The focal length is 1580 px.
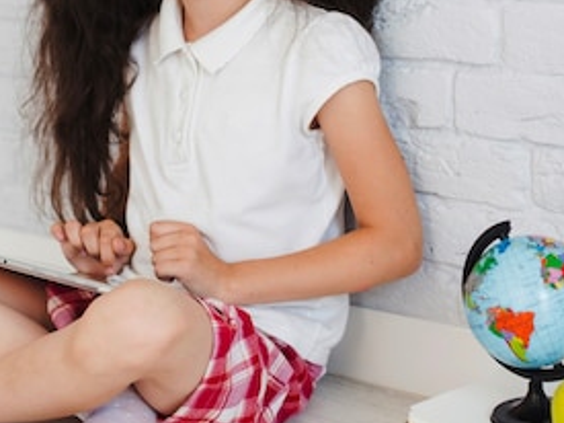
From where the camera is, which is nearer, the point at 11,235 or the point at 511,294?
the point at 511,294

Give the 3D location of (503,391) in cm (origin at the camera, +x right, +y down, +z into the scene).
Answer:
(22, 18, 157)

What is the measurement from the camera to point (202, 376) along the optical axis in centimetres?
158

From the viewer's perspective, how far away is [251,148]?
1.69 m

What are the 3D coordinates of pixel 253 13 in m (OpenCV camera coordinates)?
(-0.03, -0.22, 1.71)

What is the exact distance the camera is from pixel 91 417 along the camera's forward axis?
161cm

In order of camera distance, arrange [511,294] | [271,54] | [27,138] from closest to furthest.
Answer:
[511,294] → [271,54] → [27,138]

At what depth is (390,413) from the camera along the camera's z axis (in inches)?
68.6

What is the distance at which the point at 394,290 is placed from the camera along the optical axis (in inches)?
70.5

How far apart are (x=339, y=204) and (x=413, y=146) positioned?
0.10m

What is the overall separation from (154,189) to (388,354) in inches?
12.8

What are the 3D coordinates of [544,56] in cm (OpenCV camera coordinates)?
(27, -16, 160)

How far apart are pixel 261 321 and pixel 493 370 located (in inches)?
10.1

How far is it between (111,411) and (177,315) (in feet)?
0.54

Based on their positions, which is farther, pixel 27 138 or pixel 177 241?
pixel 27 138

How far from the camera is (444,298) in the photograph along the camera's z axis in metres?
1.75

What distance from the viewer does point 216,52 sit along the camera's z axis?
1718 millimetres

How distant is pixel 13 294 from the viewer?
5.84 feet

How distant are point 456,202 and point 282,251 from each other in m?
0.20

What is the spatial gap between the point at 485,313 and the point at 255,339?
11.4 inches

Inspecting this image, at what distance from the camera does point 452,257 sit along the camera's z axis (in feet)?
5.67

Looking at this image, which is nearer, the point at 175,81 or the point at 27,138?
the point at 175,81

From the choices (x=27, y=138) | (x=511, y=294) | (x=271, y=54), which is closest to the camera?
(x=511, y=294)
